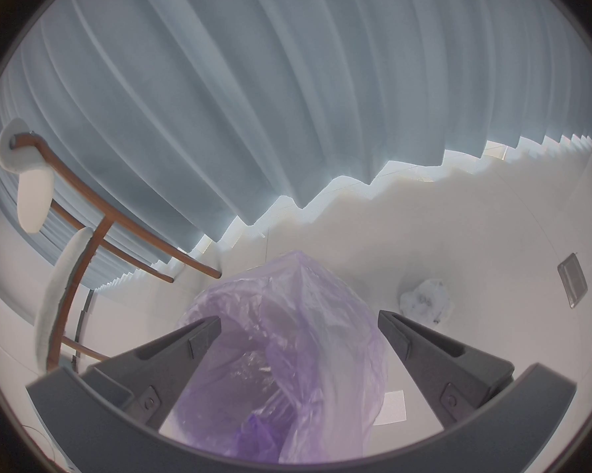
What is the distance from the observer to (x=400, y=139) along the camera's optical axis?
0.407 m

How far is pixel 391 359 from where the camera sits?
247 mm

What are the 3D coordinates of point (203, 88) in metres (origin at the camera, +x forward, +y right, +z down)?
(0.304, -0.228, -0.358)

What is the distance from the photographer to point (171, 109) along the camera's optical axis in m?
0.287

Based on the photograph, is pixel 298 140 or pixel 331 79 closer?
pixel 331 79

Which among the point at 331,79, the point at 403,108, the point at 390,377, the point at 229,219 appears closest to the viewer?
the point at 390,377

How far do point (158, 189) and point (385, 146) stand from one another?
0.703m

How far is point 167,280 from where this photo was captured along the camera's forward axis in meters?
0.679

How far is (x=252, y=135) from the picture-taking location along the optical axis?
375mm

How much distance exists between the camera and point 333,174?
53.6cm

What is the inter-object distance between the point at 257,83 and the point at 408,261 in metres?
0.500

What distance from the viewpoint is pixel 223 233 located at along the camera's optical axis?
2.156 ft

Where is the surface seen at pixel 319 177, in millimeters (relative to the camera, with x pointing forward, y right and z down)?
(511, 72, -182)

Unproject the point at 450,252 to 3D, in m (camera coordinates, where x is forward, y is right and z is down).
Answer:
(0.292, 0.338, 0.036)

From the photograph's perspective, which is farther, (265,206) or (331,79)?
(265,206)

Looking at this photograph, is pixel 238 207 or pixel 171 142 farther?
pixel 238 207

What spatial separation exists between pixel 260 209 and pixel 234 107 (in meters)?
0.335

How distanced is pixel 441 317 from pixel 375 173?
40.5cm

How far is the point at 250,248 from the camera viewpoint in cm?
58.6

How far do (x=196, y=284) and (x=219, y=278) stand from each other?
0.427ft

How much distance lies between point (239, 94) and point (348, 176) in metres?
0.392

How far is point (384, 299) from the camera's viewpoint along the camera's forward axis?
1.042ft

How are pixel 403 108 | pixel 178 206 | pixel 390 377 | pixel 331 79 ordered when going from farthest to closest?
pixel 178 206 > pixel 403 108 > pixel 331 79 > pixel 390 377
